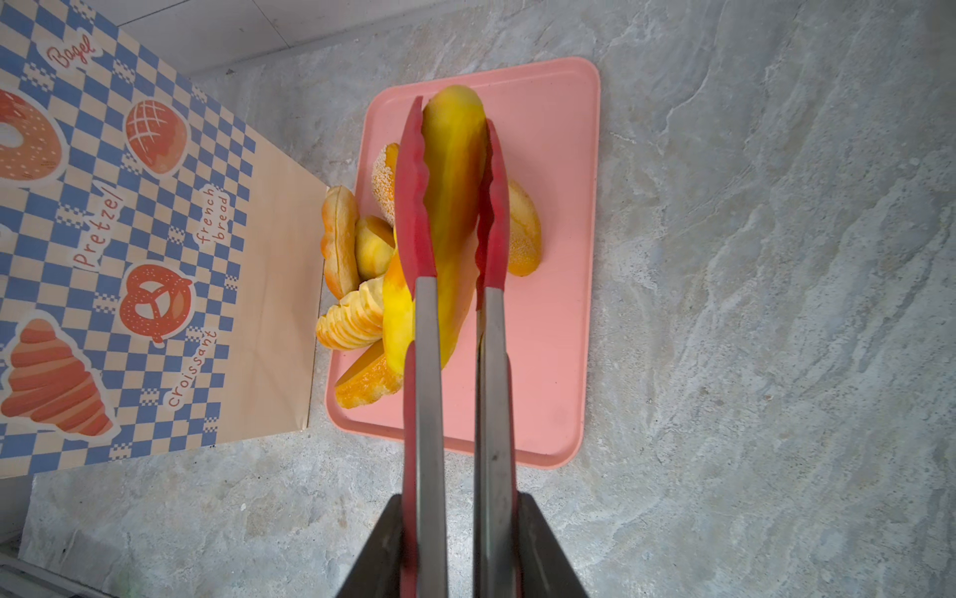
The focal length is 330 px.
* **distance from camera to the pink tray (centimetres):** 35.0
